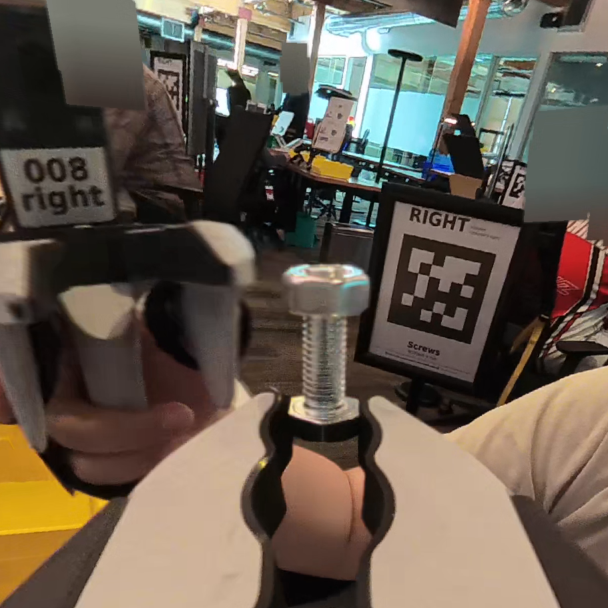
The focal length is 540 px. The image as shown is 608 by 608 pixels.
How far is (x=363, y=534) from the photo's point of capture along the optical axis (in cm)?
41.4

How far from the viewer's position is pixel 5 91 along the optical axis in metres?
0.233

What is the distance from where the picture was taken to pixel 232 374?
177 millimetres

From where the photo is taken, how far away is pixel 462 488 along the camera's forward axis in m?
0.089

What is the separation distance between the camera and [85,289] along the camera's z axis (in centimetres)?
21.9

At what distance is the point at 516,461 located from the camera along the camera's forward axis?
37.8 cm

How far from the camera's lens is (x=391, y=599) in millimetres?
66
